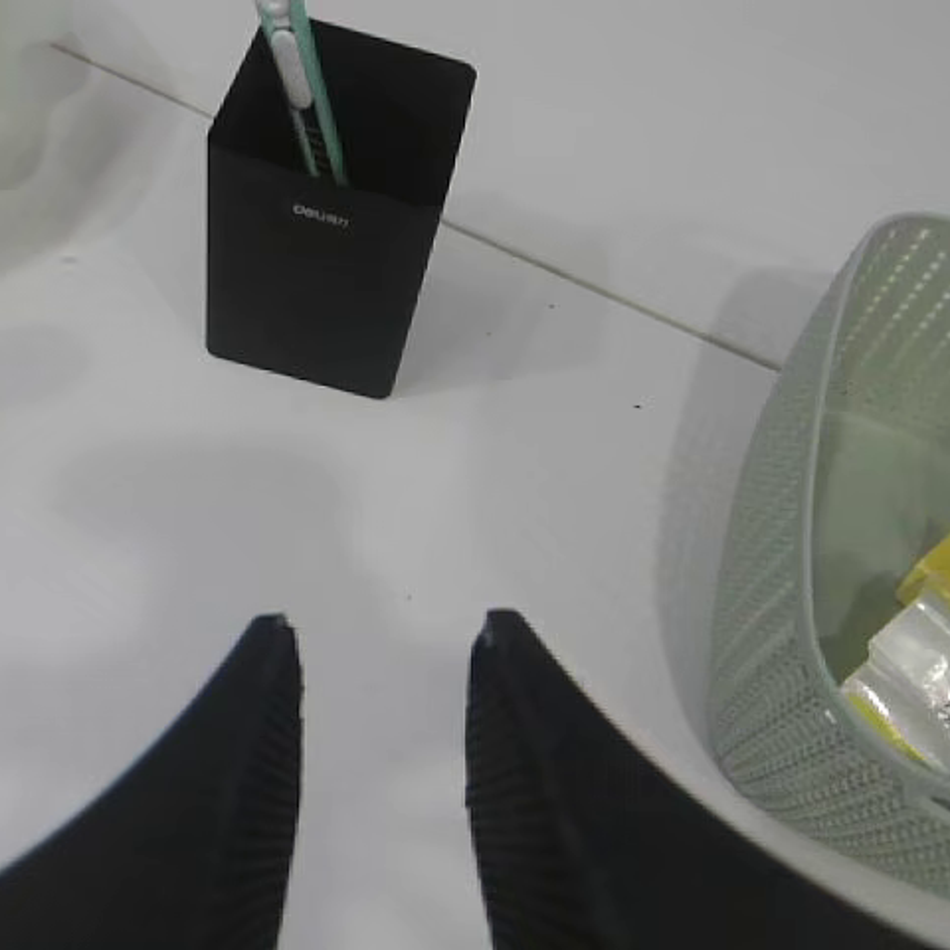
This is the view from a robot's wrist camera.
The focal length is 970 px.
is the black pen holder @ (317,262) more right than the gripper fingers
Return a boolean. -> false
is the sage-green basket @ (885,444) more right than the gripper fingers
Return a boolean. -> true
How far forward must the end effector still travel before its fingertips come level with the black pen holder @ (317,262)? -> around 0.215 m
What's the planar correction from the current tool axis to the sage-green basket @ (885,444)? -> right: 0.209 m; down: 0.092 m
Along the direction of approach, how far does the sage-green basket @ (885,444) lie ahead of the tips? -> around 0.252 m
